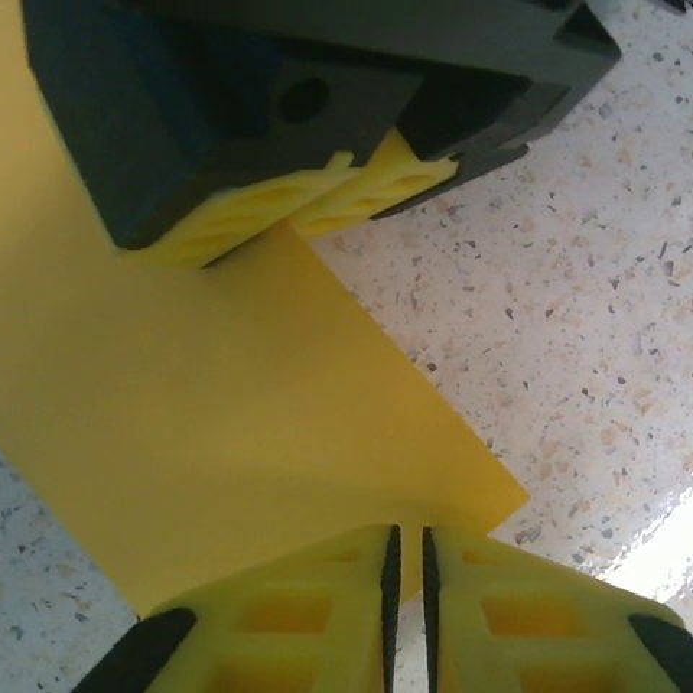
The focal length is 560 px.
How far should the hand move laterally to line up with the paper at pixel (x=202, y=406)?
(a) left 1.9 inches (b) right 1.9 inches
a
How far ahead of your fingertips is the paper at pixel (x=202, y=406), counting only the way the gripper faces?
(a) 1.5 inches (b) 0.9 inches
a
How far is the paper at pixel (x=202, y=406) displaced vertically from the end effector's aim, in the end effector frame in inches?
up 0.1 inches
